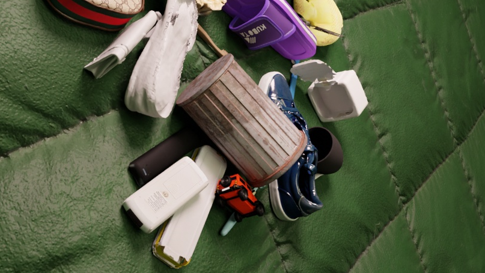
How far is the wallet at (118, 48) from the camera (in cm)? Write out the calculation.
Opposite edges: (92, 74), (159, 12)
Physical span across the view ≈ 13.5 cm
Span in pixels = √((159 − 92)² + (74 − 12)²) = 91 px
Focal length ≈ 550 px
Depth = focal length × physical span ÷ span in pixels = 550 × 13.5 ÷ 91 = 81.6 cm
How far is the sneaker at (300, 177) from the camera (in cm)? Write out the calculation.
Opposite edges: (281, 73), (294, 220)
Physical span across the view ≈ 28.3 cm
Span in pixels = √((294 − 281)² + (220 − 73)²) = 148 px
Depth = focal length × physical span ÷ span in pixels = 550 × 28.3 ÷ 148 = 105.2 cm
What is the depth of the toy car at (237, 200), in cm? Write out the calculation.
Opposite edges: (225, 175), (260, 215)
Physical span across the view ≈ 9.0 cm
Span in pixels = √((260 − 225)² + (215 − 175)²) = 53 px
Depth = focal length × physical span ÷ span in pixels = 550 × 9.0 ÷ 53 = 93.4 cm
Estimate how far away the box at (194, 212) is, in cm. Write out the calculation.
Opposite edges: (215, 149), (166, 264)
Physical span across the view ≈ 20.0 cm
Span in pixels = √((215 − 166)² + (264 − 149)²) = 125 px
Depth = focal length × physical span ÷ span in pixels = 550 × 20.0 ÷ 125 = 88.0 cm
